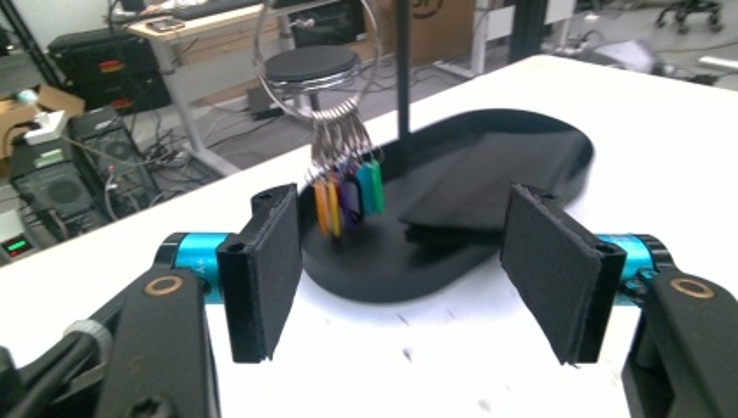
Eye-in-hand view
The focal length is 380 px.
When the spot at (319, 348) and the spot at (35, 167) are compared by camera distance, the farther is the spot at (35, 167).
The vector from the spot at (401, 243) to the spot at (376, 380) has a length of 0.11m.
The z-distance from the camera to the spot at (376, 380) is 0.22m.
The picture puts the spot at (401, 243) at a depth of 0.31m.
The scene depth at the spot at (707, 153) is 0.37m.
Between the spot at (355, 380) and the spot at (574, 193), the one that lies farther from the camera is the spot at (574, 193).
